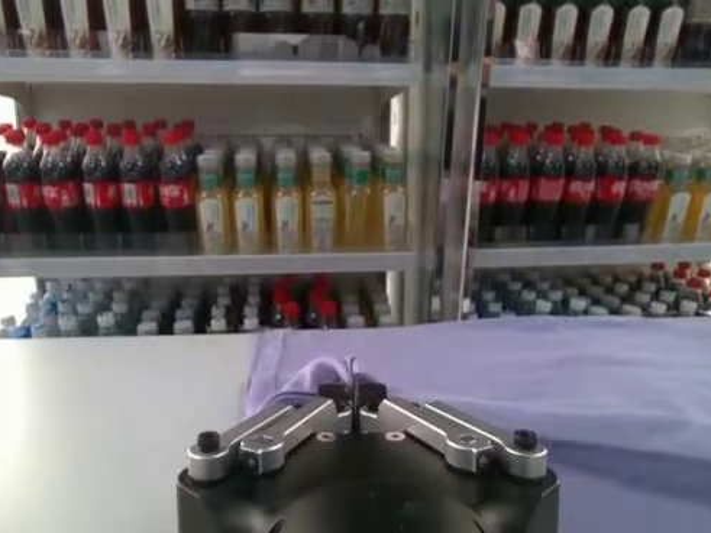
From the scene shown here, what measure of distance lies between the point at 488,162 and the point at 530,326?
593 mm

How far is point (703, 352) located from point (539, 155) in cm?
66.9

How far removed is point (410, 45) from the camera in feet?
3.08

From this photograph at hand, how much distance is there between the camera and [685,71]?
3.275 ft

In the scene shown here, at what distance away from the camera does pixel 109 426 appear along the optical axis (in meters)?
0.29

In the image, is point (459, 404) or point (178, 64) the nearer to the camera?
point (459, 404)

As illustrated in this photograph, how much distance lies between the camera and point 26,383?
1.088 ft

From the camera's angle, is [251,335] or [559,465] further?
[251,335]

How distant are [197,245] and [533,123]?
871 mm

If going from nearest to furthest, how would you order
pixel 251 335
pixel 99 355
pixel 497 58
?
pixel 99 355
pixel 251 335
pixel 497 58

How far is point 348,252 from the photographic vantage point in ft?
3.15

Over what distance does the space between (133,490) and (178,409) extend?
73mm

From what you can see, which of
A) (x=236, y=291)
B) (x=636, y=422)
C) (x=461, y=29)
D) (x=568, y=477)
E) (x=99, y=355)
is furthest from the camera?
(x=236, y=291)

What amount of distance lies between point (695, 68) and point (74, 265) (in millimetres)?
1284

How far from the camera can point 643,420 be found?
0.33 meters

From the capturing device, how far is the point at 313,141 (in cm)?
113.9

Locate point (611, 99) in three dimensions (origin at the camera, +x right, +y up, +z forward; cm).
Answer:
(69.8, 45.6, 135.9)

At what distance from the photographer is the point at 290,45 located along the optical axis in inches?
35.01

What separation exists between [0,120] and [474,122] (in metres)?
1.22

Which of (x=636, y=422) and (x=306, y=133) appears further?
(x=306, y=133)

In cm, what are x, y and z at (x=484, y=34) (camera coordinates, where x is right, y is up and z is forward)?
(20.9, 37.9, 80.0)

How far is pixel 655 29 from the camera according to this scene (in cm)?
100.5

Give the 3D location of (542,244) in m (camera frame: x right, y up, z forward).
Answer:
(0.397, 0.047, 1.052)
